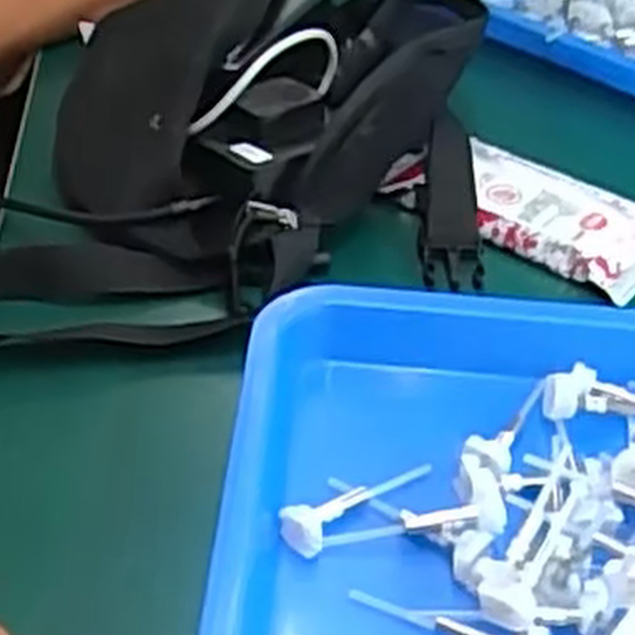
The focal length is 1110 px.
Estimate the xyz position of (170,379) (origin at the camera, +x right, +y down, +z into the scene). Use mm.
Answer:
(-64, 27, 478)

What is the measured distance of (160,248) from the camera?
525mm

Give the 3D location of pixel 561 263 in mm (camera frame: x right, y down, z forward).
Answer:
(115, -26, 548)

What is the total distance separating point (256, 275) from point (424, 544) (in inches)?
6.62

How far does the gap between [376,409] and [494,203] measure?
14.5 cm

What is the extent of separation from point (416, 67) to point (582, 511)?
0.253m

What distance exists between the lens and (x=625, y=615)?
0.375 m

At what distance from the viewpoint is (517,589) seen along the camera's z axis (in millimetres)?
372

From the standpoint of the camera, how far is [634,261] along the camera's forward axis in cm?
56.1

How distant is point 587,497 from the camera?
408 millimetres

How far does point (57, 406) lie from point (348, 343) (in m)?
0.128

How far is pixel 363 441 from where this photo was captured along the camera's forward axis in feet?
1.605

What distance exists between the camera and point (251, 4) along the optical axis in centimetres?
61.1

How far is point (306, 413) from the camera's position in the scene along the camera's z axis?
1.605ft

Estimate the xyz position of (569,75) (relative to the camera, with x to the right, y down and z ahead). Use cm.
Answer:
(15.5, -15.0, 71.3)

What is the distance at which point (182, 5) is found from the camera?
0.669 meters

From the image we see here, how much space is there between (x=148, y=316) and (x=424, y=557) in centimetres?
17.7
